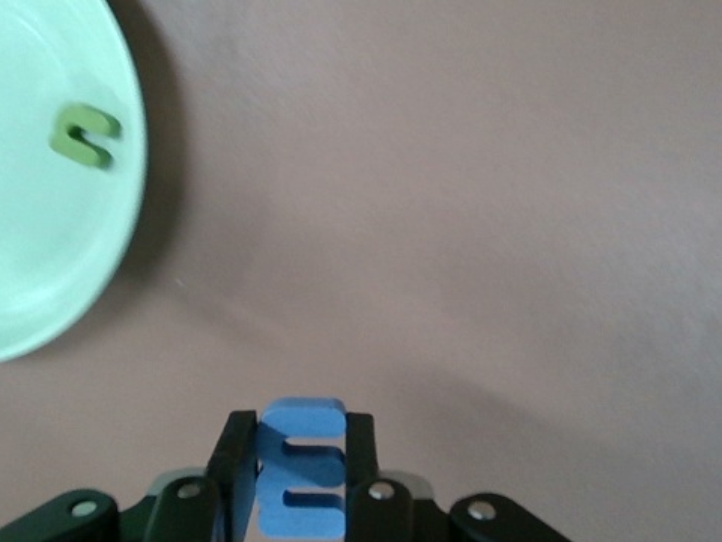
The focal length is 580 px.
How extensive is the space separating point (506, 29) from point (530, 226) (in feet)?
0.25

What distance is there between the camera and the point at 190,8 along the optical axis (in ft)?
0.75

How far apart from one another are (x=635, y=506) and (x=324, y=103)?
21.4 cm

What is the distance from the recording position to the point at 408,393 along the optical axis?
0.26 meters

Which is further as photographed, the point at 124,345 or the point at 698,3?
the point at 124,345

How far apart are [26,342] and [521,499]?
222 mm

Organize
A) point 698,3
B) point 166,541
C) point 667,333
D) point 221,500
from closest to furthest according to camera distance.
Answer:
point 166,541 → point 221,500 → point 698,3 → point 667,333

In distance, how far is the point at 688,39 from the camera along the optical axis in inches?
8.48

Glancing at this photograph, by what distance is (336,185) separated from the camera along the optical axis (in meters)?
0.24

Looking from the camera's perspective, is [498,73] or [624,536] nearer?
[498,73]

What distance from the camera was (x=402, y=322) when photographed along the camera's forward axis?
0.25 metres

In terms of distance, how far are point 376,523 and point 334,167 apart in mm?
157

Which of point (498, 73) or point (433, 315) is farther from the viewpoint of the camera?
point (433, 315)

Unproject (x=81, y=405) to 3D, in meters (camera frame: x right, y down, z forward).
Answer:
(-0.132, 0.064, 0.272)

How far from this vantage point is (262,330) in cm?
25.5

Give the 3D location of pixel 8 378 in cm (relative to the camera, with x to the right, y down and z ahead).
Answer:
(-17.0, 5.2, 27.4)

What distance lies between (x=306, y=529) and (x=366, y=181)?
135mm

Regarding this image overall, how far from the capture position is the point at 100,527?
0.11 m

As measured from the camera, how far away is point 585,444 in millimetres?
252

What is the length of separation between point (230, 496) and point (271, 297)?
131mm

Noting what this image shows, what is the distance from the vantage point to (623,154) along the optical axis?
0.741 ft

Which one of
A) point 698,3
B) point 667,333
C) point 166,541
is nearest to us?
point 166,541

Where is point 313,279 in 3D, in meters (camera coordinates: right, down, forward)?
(-0.020, 0.003, 0.248)
